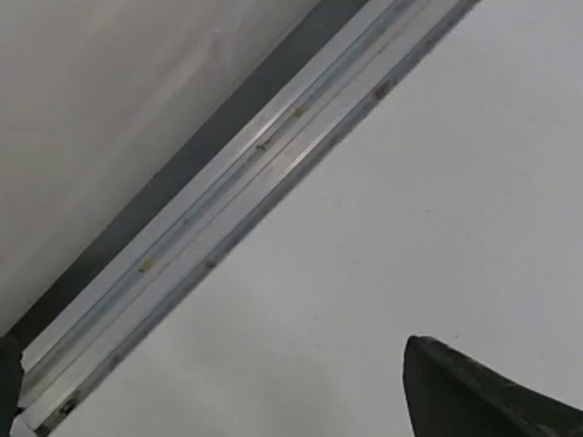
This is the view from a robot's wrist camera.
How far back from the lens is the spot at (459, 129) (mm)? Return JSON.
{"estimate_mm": 264}
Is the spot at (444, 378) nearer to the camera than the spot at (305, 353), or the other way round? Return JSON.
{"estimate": "spot at (444, 378)"}
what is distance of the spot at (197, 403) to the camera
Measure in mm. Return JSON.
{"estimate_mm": 248}
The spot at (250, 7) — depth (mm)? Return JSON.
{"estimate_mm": 329}
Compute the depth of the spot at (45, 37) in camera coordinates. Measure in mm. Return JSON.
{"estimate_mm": 248}
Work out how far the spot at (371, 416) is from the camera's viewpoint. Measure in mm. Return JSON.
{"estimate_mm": 234}
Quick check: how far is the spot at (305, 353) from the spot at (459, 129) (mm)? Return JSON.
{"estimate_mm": 106}
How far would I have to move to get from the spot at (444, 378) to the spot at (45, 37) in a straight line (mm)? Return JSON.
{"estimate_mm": 202}
